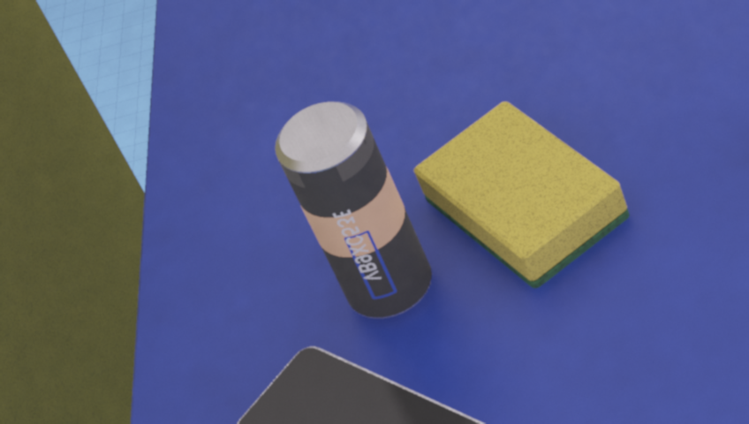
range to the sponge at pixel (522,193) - 1.22 meters
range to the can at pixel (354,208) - 1.16 meters
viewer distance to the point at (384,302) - 1.21 meters
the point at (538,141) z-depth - 1.24 meters
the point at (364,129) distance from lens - 1.14 meters
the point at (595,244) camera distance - 1.21 meters
